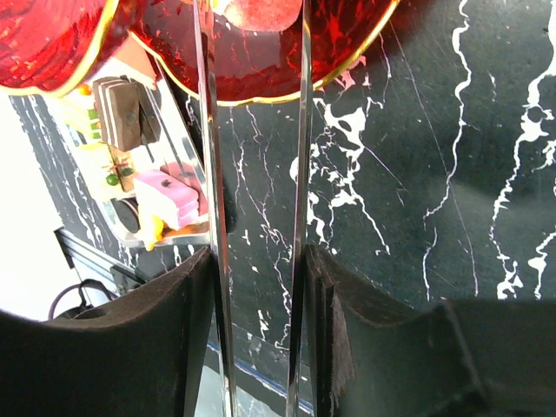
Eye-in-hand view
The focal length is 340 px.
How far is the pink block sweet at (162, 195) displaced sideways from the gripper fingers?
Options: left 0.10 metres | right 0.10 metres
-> left 0.10 metres
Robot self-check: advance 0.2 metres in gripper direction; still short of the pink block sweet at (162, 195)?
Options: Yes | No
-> No
